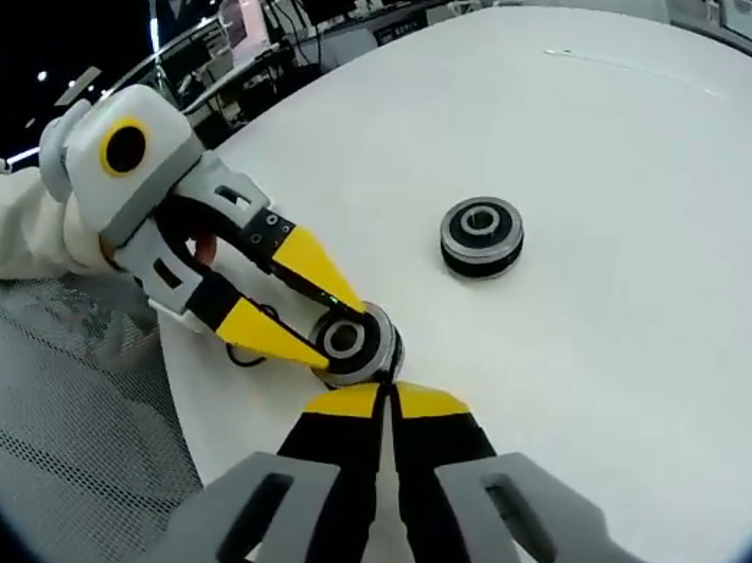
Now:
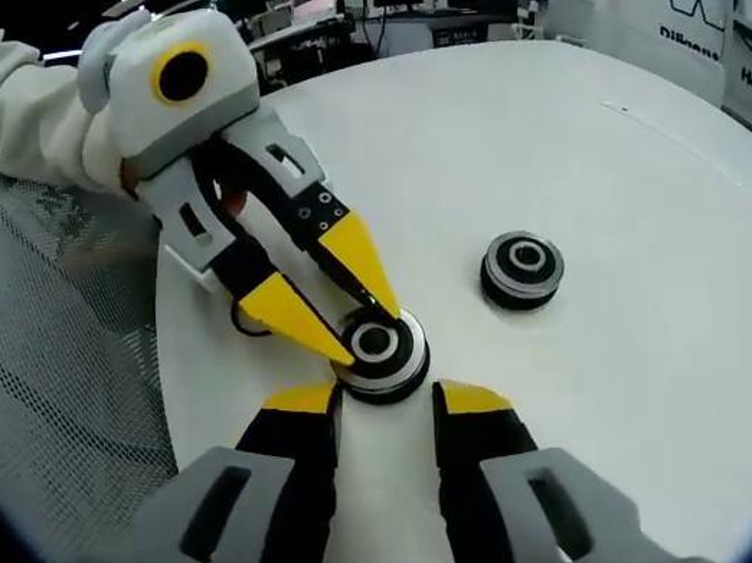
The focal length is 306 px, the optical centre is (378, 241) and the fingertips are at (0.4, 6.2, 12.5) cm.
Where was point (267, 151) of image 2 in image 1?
[216, 194]
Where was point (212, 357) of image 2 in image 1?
[218, 395]
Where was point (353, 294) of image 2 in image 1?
[318, 299]
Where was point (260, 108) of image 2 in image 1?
[203, 158]
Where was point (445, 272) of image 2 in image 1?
[408, 255]
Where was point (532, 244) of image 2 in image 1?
[484, 207]
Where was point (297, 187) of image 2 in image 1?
[246, 218]
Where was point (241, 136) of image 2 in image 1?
[191, 187]
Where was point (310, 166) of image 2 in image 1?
[255, 196]
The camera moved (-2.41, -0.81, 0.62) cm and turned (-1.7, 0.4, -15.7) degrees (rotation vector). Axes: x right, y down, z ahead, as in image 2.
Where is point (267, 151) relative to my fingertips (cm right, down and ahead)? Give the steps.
Same point in image 1: (216, 194)
Lens distortion: too large to triangulate
Depth by eye ≈ 13.6 cm
Right of the camera ≈ -5.4 cm
Down from the camera ≈ -4.3 cm
Offset = (right, down, depth) - fingertips = (-5.4, -4.3, 13.6) - (0.4, 6.2, 12.5) = (-5.8, -10.5, 1.1) cm
Would the fingertips close on that exact spot? no
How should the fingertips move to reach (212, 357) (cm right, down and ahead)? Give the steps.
Same point in image 1: (218, 395)
Lens distortion: too large to triangulate
Depth by eye ≈ 14.3 cm
Right of the camera ≈ -9.2 cm
Down from the camera ≈ 6.5 cm
Offset = (right, down, depth) - fingertips = (-9.2, 6.5, 14.3) - (0.4, 6.2, 12.5) = (-9.6, 0.3, 1.8) cm
Would the fingertips close on that exact spot? no
